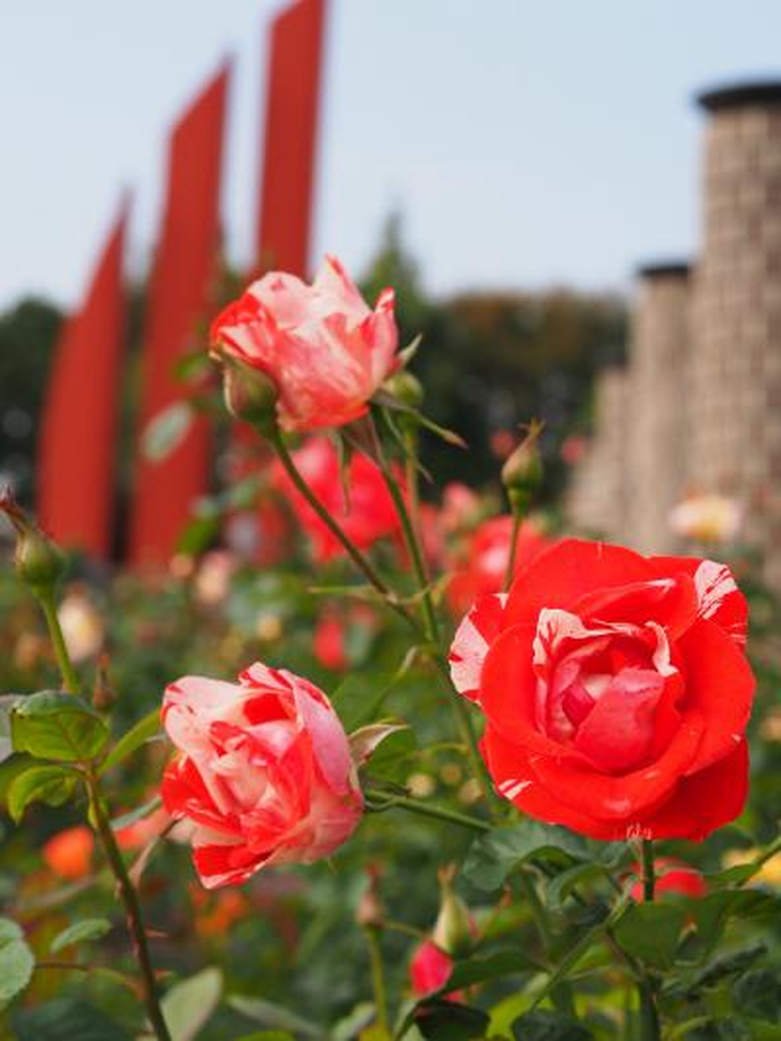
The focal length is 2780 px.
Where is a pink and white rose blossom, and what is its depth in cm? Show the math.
Pixel: (258, 772)
Edge pixels: (219, 680), (293, 862)
Span in the image = √((293 - 219)² + (862 - 680)²) = 196 px
Actual span ≈ 5.9 cm
Depth = focal length × actual span / span in the image = 2780 × 5.9 / 196 = 83.7 cm
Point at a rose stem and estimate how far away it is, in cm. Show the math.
Pixel: (434, 624)
Edge pixels: (371, 424), (489, 803)
Span in the image = √((489 - 371)² + (803 - 424)²) = 397 px
Actual span ≈ 14.0 cm
Depth = focal length × actual span / span in the image = 2780 × 14.0 / 397 = 98.0 cm
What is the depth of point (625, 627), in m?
0.815
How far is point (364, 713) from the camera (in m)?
0.932
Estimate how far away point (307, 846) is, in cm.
84.0
